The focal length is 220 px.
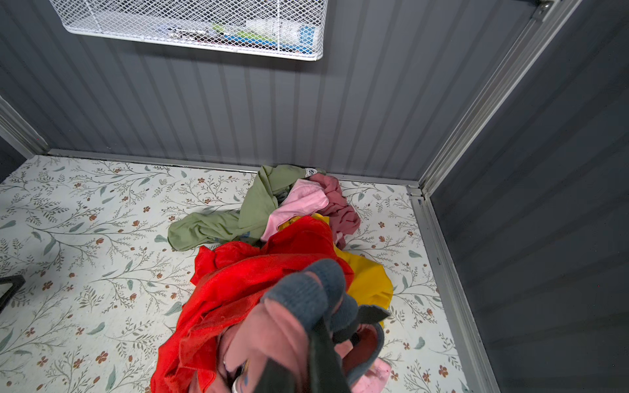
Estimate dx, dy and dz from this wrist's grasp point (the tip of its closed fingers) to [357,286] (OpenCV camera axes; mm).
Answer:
(101, 110, 306)

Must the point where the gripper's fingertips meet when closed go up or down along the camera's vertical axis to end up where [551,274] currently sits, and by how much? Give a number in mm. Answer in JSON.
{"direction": "down", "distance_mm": 74}

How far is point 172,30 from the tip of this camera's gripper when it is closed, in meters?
0.424

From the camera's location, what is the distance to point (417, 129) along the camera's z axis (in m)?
0.572

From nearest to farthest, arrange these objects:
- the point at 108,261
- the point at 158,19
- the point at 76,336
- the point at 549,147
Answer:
1. the point at 158,19
2. the point at 549,147
3. the point at 76,336
4. the point at 108,261

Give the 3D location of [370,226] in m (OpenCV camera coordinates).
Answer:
(0.175, 0.085, 0.576)

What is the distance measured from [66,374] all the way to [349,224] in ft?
1.879

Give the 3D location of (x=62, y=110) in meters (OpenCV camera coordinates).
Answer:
(-0.637, -0.203, 0.585)

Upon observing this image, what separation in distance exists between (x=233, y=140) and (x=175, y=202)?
0.219 metres

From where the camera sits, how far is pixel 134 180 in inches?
24.03

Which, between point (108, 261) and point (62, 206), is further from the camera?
point (62, 206)

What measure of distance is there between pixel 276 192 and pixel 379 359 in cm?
37.8

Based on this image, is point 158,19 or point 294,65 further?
point 294,65

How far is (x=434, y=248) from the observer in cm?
57.0

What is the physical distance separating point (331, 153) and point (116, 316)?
1.933ft

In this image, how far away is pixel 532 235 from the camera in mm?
388

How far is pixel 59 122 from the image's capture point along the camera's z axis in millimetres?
617

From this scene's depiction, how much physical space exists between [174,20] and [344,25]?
11.40 inches

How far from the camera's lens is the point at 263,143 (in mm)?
636

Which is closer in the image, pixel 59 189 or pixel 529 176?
pixel 529 176

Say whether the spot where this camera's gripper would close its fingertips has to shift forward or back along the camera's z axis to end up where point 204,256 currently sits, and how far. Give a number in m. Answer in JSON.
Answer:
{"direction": "forward", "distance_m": 0.334}

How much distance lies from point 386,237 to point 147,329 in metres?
0.537

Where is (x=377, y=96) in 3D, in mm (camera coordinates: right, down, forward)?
(174, -208, 512)

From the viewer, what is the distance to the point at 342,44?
0.438 m

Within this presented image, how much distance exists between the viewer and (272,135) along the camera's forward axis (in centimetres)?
61.0

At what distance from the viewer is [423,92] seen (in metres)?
0.501

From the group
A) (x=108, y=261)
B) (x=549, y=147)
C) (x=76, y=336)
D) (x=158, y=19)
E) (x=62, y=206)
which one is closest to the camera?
(x=158, y=19)
